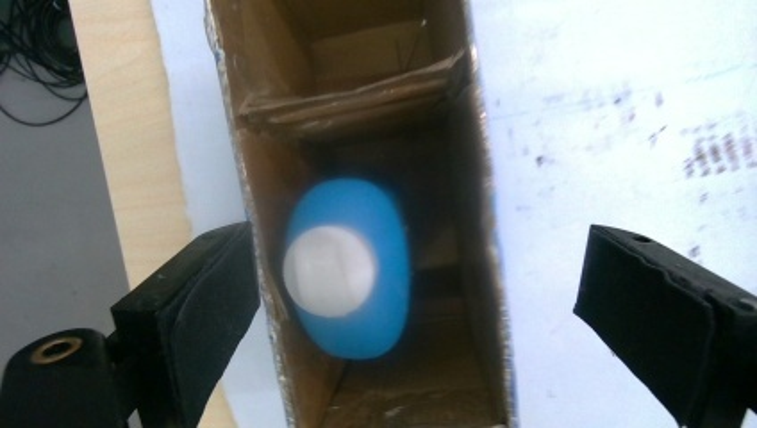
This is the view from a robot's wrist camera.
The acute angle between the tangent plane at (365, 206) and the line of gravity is 37 deg.
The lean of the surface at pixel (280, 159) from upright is 3 deg.
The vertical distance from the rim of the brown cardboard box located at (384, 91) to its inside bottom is 16.5 centimetres.
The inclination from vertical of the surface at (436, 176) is 88 deg.
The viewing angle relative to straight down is 7 deg.
